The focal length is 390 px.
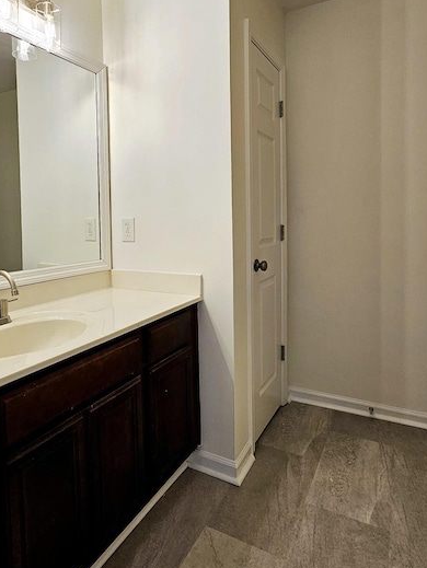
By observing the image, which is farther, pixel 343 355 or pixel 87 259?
pixel 343 355

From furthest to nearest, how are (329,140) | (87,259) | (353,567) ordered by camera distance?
(329,140) > (87,259) > (353,567)

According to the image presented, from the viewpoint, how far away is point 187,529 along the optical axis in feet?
5.62

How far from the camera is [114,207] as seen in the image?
204 cm

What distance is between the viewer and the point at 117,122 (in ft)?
6.36

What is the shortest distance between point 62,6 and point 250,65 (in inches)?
37.6

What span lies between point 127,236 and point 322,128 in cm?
141

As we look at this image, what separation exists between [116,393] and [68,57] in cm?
154

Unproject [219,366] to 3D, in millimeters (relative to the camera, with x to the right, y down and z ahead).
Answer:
(18, 364, 1928)

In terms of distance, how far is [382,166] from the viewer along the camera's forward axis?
2335 mm

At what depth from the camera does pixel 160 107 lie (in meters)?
1.81

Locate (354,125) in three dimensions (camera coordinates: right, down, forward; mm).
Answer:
(846, -977, 2349)

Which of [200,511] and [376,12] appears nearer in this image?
[200,511]

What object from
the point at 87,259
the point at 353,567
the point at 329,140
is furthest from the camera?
the point at 329,140

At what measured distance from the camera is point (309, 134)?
2460mm

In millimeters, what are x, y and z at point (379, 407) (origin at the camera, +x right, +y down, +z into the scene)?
(973, 703, 2592)

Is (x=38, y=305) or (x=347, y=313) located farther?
(x=347, y=313)

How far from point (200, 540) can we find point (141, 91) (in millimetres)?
1967

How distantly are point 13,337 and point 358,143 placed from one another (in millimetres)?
2135

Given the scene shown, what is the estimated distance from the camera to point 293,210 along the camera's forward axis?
2.59 meters

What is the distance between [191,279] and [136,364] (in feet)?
1.73

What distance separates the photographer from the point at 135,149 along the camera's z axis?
1915mm

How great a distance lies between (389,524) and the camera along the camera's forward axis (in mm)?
1792
